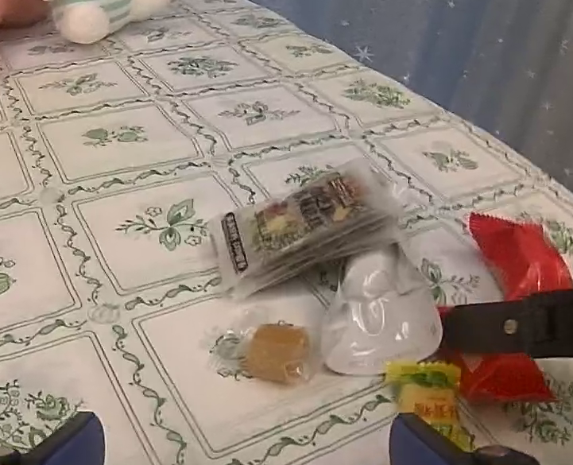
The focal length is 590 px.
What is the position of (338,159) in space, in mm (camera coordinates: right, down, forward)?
(33, -46, 372)

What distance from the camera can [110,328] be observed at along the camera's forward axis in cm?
23.5

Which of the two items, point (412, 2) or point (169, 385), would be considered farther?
point (412, 2)

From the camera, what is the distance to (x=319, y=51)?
501mm

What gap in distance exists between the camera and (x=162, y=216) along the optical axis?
299mm

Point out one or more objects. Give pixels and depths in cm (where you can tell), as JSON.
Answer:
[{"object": "brown candy", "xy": [276, 352], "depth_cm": 22.3}, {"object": "yellow candy", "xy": [427, 400]}]

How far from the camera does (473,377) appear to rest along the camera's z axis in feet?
0.720

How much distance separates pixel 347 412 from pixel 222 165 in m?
0.173

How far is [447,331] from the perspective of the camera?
231 mm

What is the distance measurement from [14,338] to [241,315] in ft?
0.318

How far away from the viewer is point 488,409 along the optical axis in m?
0.231

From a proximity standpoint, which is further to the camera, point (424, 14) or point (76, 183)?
point (424, 14)

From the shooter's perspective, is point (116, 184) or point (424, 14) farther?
point (424, 14)

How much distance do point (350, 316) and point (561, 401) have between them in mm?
106

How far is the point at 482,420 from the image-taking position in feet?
0.740

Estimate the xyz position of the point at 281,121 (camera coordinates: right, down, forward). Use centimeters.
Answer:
(-0.3, -7.4, 39.2)

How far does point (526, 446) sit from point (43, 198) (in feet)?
0.852

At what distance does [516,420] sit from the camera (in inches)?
8.97
